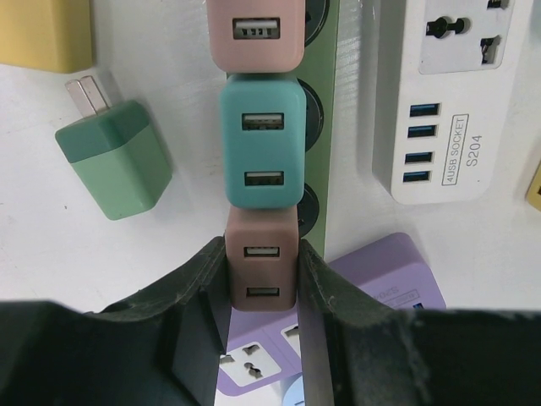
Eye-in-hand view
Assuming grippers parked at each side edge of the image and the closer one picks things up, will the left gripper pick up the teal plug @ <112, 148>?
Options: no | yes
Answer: yes
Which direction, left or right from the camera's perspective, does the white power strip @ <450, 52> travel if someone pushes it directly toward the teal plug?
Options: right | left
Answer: left
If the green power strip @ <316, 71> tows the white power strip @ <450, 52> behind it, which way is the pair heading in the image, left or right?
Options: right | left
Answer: left
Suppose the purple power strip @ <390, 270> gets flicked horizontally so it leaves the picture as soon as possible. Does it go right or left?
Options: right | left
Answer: right
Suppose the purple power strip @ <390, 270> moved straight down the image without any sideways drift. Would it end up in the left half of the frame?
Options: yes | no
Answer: no
